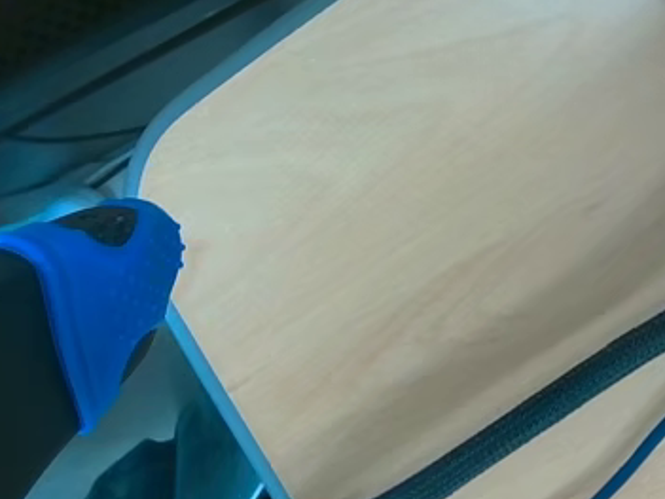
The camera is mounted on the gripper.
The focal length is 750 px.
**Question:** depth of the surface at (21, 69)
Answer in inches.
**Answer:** approx. 18.3in

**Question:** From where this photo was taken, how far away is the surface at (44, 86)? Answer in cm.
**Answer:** approx. 48.3cm

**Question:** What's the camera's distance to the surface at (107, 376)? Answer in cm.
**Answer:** approx. 10.1cm

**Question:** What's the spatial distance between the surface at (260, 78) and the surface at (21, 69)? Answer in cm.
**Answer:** approx. 24.2cm

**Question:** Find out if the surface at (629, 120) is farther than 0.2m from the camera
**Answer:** yes

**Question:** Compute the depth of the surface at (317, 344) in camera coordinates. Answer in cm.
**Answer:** approx. 31.0cm

